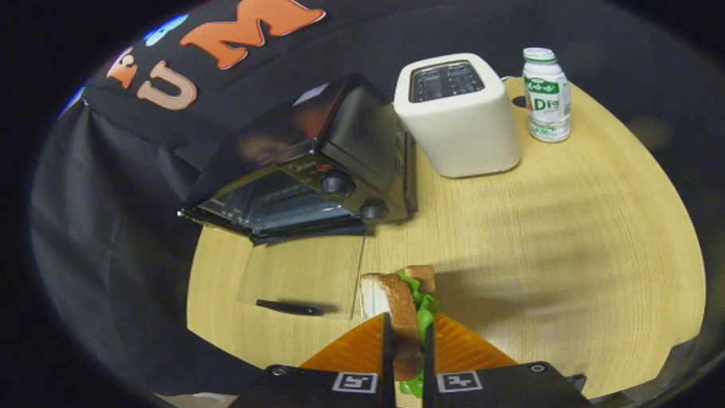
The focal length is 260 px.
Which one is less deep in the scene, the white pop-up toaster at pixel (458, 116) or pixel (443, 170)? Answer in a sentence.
That's the white pop-up toaster at pixel (458, 116).
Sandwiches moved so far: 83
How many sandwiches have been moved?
83 sandwiches
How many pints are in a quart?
2 pints
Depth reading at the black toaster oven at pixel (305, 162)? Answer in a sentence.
It's 248 mm away.
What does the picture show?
It shows a gripper at a sandwich on a table with a toaster oven, a toaster and a bottle.
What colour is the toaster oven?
The toaster oven is black.
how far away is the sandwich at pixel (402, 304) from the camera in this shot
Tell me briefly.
Estimated at 127 mm.
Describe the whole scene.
A gripper with orange fingers is at a sandwich with green lettuce, above a light wooden table. A toaster oven with its door open, a pop-up toaster and a small bottle stand on the table. Dark fabric hangs behind, with some colourful letters on it.
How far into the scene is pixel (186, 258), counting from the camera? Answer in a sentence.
That's 845 mm.
